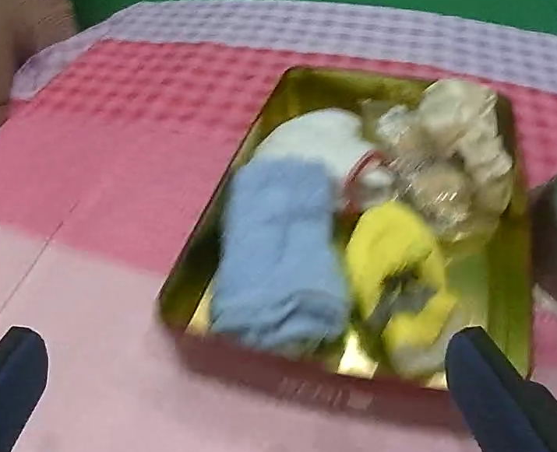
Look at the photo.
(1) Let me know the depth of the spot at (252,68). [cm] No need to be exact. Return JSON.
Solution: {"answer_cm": 45}
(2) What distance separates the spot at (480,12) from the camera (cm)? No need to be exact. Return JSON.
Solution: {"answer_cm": 50}
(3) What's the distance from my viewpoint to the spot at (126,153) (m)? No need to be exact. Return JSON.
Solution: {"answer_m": 0.38}
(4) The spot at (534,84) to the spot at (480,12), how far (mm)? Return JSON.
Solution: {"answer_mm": 146}
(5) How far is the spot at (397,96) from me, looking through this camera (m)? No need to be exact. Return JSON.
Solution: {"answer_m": 0.34}
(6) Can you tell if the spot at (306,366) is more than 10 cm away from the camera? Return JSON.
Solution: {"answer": true}
